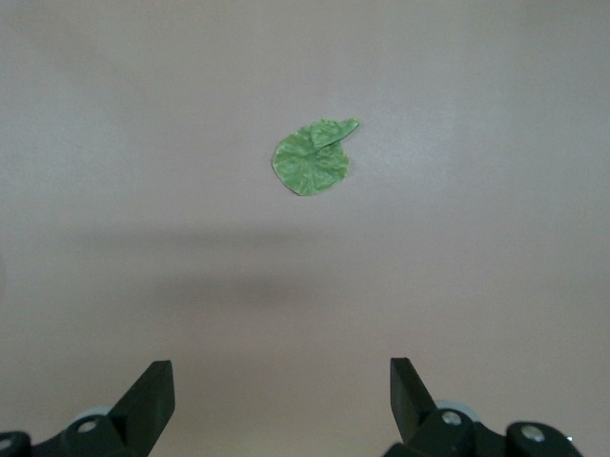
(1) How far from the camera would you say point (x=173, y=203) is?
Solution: That's 0.599 m.
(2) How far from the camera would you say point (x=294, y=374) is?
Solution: That's 0.631 m.
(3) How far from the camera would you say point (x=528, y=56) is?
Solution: That's 0.548 m.
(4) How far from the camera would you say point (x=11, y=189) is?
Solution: That's 0.603 m.
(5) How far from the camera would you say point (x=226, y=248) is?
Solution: That's 0.606 m.
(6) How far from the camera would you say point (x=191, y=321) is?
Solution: That's 0.625 m.
